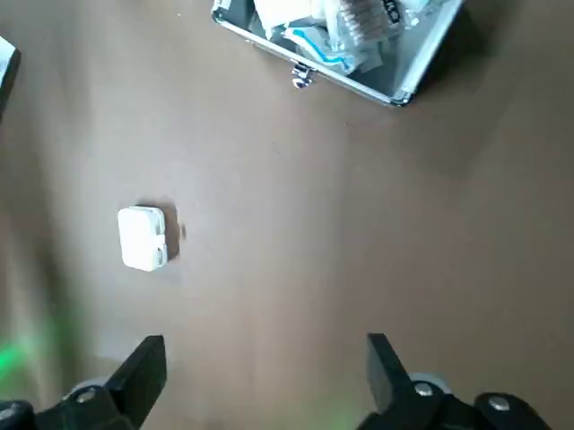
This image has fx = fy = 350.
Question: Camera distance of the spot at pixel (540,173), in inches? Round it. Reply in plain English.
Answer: The spot at pixel (540,173) has a depth from the camera of 18 inches.

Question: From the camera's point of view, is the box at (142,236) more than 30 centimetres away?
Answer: Yes

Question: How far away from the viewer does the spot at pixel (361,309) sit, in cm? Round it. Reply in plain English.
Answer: From the viewpoint of this photo, the spot at pixel (361,309) is 58 centimetres away.

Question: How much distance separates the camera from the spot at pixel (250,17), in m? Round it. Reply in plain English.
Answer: Relative to the camera, the spot at pixel (250,17) sits at a depth of 0.46 metres.

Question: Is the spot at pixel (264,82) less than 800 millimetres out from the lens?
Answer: Yes

